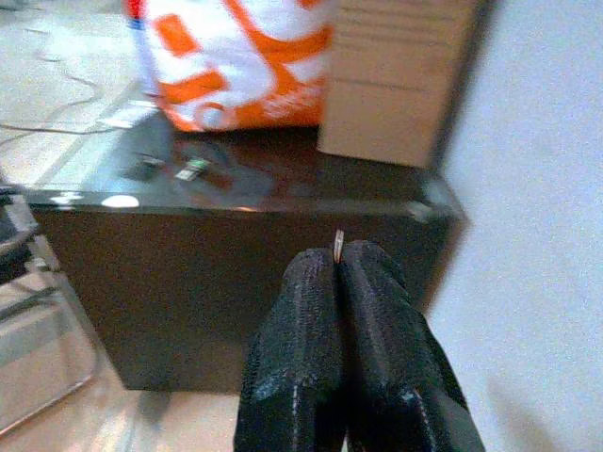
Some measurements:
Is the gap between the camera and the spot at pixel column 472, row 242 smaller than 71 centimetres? Yes
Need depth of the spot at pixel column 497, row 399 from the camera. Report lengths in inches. Around 16.6 inches
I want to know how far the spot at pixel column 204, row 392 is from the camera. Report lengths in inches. Around 30.9 inches
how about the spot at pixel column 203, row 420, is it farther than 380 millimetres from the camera Yes
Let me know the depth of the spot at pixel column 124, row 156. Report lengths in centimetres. Around 55.5 centimetres
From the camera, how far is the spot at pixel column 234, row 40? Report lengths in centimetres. Around 52.6 centimetres
